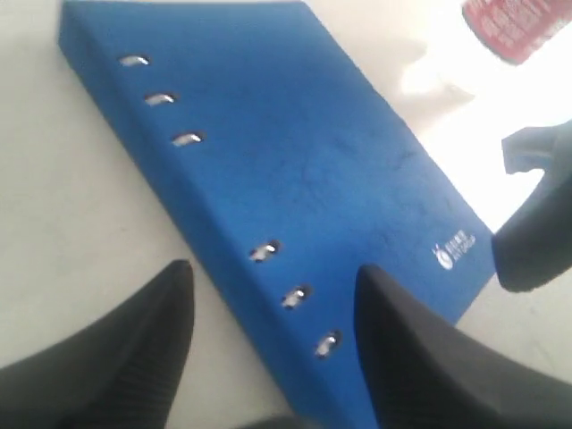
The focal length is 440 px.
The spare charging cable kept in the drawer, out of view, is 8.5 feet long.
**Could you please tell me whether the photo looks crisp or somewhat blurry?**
The photo looks somewhat blurry, with soft edges and little fine detail.

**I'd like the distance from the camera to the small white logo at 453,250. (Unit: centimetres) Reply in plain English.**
The photo places the small white logo at 453,250 at a depth of 19.1cm.

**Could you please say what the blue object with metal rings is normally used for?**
Holding sheets of paper together

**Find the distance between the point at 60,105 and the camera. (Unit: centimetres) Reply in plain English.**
The point at 60,105 sits 17.3cm from the camera.

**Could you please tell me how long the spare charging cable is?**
The spare charging cable is 8.5 feet long.

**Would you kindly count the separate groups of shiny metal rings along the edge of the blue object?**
There are two groups of metal rings.

